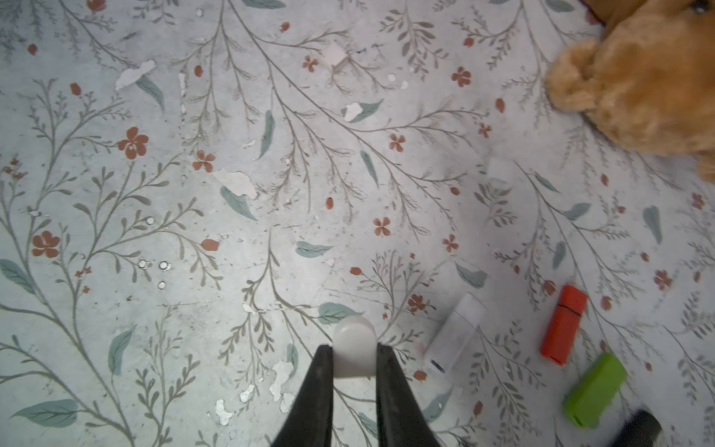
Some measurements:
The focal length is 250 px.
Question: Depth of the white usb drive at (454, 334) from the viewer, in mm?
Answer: About 175 mm from the camera.

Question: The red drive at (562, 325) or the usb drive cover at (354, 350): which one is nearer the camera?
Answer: Looks like the usb drive cover.

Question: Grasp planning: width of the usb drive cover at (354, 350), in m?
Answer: I'd say 0.016 m.

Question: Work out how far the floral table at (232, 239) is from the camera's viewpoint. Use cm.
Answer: 17.1 cm from the camera.

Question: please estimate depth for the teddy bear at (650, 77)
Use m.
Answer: Somewhere near 0.161 m.

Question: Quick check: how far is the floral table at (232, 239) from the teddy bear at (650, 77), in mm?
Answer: About 293 mm, straight-line.

